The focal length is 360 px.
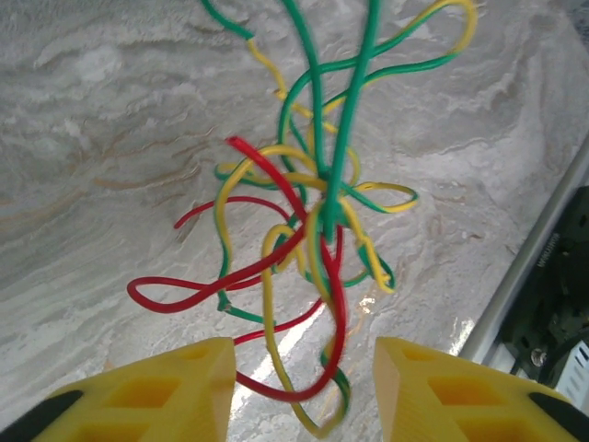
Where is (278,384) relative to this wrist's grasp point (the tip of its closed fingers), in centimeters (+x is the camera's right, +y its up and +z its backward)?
(-1.3, -5.6, -10.8)

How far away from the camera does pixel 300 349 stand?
0.688 ft

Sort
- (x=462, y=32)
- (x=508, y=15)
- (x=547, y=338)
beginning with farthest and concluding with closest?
(x=508, y=15) → (x=462, y=32) → (x=547, y=338)

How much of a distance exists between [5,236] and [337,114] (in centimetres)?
19.3

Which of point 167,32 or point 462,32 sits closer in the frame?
point 167,32

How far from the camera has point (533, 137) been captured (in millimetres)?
340

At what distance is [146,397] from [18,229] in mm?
132

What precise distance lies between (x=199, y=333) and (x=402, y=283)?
13.9 centimetres

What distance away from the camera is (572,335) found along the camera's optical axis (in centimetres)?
30.5

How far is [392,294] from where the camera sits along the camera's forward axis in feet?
0.800

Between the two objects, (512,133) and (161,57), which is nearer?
(161,57)

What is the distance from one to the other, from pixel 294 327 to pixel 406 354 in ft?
0.452

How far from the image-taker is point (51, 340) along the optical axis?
0.159 metres

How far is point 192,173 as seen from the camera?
0.196 metres

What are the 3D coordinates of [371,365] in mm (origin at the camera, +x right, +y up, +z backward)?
(46, -91, -229)

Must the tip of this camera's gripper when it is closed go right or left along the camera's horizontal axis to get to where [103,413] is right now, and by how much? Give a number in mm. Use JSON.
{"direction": "left", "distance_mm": 33}

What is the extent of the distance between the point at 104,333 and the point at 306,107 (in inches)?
6.72

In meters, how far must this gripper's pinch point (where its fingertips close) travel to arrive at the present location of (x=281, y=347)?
0.118

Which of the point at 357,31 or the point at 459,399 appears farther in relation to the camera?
the point at 357,31

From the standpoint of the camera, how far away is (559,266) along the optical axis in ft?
1.020

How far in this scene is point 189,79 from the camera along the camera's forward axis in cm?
20.2

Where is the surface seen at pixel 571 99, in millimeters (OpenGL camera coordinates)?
(290, 130, -380)

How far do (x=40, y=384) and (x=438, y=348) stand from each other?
235 mm

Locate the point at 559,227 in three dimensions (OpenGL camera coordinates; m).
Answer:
(0.243, -0.006, -0.334)

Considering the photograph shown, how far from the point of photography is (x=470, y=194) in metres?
0.291

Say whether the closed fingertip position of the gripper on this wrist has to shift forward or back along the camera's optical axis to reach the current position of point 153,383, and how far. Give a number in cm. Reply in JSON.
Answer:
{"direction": "back", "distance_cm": 2.1}

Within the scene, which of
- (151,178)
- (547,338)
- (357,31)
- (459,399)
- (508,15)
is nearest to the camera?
(459,399)
